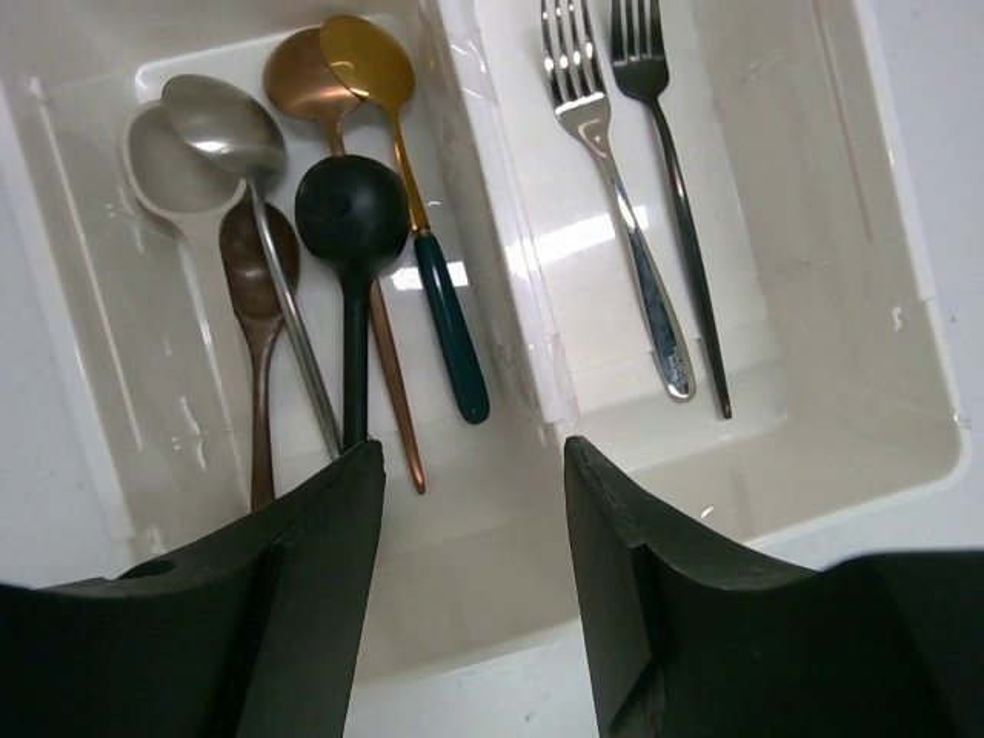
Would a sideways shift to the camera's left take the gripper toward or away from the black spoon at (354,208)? Toward
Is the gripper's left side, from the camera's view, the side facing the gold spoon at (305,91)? Yes
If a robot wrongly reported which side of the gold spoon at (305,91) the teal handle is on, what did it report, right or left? Left
